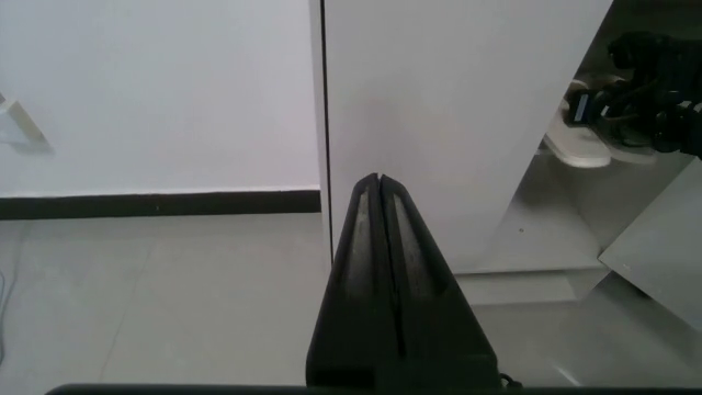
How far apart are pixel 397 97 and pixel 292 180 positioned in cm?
42.5

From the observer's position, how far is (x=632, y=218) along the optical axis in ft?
1.737

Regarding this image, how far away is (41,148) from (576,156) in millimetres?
862

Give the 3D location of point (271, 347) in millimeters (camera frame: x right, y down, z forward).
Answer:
(-135, 251, 621)

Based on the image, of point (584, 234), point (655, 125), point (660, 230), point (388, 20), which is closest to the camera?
point (388, 20)

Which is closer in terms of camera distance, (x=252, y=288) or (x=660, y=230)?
(x=660, y=230)

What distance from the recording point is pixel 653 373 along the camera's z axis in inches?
24.47

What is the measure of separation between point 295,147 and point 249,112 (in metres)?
0.103

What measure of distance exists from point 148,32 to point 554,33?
527 millimetres

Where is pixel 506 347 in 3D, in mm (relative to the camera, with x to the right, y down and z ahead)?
(284, 259, 637)

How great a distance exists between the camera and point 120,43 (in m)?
0.525

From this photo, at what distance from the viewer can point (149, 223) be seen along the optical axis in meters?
0.771

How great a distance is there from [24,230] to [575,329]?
3.724 feet

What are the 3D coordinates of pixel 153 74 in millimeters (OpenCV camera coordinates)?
(-309, -205, 559)

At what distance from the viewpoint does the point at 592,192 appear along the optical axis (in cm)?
61.3

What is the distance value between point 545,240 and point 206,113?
0.622m

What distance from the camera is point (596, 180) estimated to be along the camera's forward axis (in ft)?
1.979

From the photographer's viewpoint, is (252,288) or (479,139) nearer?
(479,139)

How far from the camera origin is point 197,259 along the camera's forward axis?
721 mm

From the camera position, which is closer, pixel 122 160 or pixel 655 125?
pixel 655 125

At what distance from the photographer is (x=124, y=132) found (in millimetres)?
627

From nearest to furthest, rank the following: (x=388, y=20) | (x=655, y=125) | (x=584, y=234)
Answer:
(x=388, y=20)
(x=655, y=125)
(x=584, y=234)

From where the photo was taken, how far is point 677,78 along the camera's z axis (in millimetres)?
333
